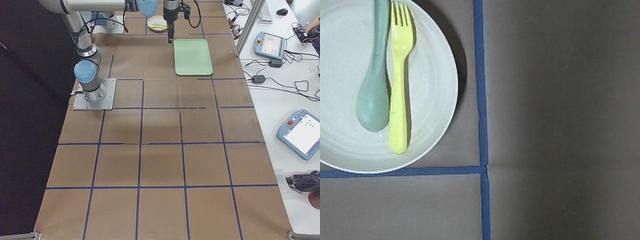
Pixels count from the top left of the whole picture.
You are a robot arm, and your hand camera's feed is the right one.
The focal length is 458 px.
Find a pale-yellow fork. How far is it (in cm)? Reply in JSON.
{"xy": [399, 89], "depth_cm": 48.9}
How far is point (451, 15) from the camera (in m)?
0.48
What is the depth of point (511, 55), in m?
0.49
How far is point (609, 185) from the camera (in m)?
0.53
